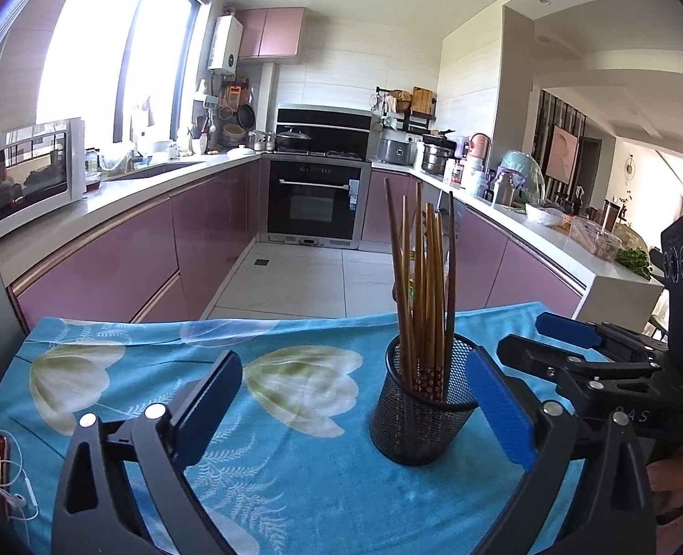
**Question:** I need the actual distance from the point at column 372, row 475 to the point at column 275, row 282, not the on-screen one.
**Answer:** The straight-line distance between the point at column 372, row 475 and the point at column 275, row 282 is 1.77 m.

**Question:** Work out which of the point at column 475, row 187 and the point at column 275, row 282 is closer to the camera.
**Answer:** Depth-wise, of the point at column 475, row 187 and the point at column 275, row 282, the nearer is the point at column 475, row 187.

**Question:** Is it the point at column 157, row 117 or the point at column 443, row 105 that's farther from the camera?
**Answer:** For the point at column 157, row 117 versus the point at column 443, row 105, the deeper object is the point at column 443, row 105.

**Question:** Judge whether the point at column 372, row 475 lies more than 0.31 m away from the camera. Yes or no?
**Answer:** no

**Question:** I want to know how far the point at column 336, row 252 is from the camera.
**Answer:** Looking through the camera, the point at column 336, row 252 is about 2.45 m away.

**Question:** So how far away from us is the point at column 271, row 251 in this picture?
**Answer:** The depth of the point at column 271, row 251 is 2.33 m.

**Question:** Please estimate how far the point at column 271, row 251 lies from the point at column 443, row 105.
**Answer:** The direct distance between the point at column 271, row 251 and the point at column 443, row 105 works out to 2.11 m.

